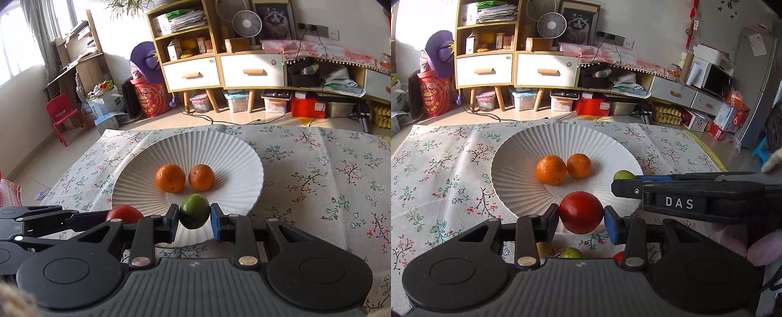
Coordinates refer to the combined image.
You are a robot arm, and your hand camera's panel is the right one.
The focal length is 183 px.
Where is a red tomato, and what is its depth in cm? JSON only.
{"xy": [581, 212], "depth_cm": 13.5}
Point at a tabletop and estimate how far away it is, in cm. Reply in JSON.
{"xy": [440, 171], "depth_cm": 22.8}
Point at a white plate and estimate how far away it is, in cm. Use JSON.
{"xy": [513, 156], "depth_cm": 24.3}
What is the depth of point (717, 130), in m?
1.416
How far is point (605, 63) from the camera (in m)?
0.961
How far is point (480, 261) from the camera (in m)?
0.053
